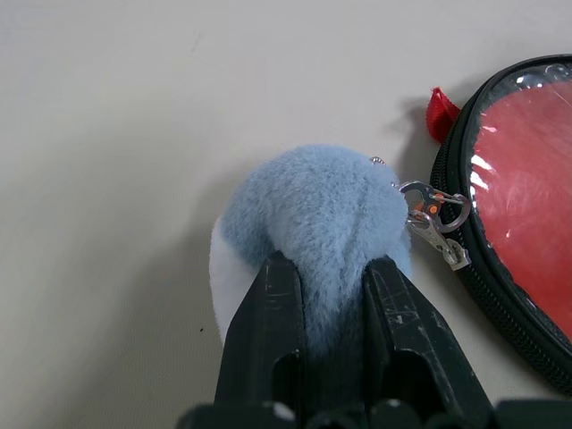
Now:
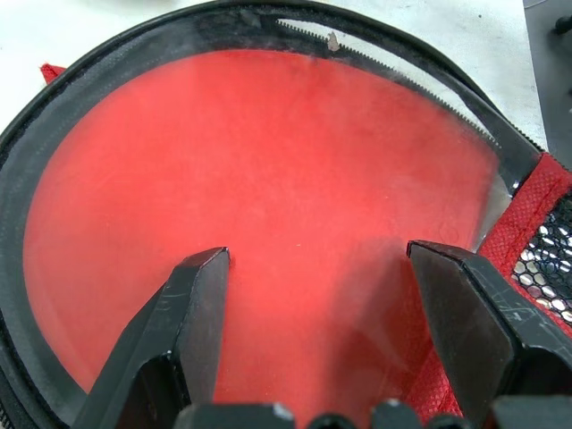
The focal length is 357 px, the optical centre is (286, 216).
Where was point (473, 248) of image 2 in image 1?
out of view
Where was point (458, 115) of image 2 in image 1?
out of view
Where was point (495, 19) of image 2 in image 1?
out of view
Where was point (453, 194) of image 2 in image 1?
out of view
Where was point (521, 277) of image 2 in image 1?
out of view
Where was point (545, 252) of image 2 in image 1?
out of view
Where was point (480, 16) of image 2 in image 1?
out of view
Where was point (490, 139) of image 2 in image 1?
out of view
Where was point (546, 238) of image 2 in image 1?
out of view
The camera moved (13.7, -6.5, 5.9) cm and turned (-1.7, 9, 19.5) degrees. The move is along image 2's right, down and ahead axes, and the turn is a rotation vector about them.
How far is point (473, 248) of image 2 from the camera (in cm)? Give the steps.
Same point in image 1: out of view, so can't triangulate
Depth ≈ 11.3 cm
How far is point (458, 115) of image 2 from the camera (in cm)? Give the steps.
Same point in image 1: out of view, so can't triangulate
Depth ≈ 12.9 cm
